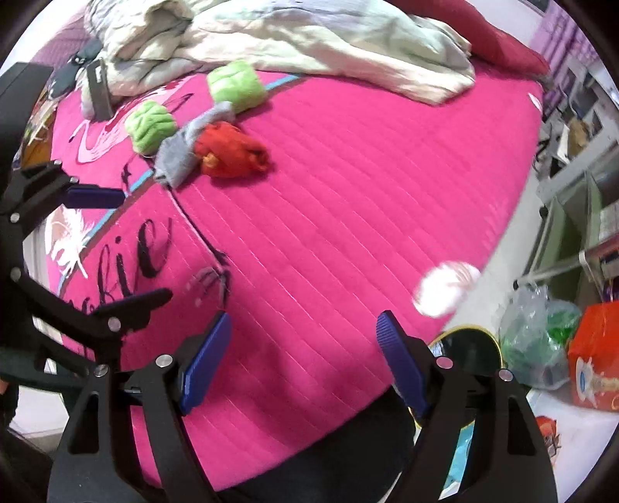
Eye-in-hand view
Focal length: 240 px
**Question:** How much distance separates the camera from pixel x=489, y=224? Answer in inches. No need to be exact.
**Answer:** 8 inches

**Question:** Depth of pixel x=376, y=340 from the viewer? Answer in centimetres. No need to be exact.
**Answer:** 17 centimetres

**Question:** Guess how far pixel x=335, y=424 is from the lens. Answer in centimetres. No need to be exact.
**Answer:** 16 centimetres

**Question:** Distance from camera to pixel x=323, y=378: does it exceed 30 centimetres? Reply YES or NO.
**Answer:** NO

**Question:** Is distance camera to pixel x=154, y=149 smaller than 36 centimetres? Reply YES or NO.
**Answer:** YES

